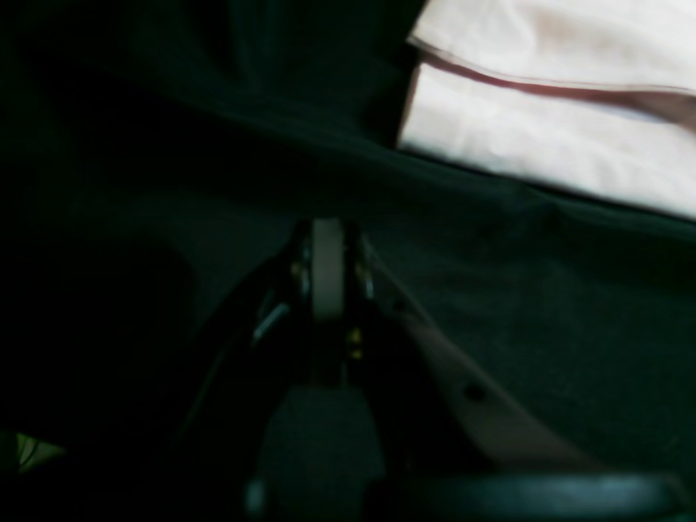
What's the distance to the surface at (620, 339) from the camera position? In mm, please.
166 millimetres or so.

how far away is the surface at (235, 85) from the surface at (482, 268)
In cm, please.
~14.8 centimetres

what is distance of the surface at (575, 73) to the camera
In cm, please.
The surface at (575, 73) sits about 18.6 centimetres away.

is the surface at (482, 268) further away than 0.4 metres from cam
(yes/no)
no

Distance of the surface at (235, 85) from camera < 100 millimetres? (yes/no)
no

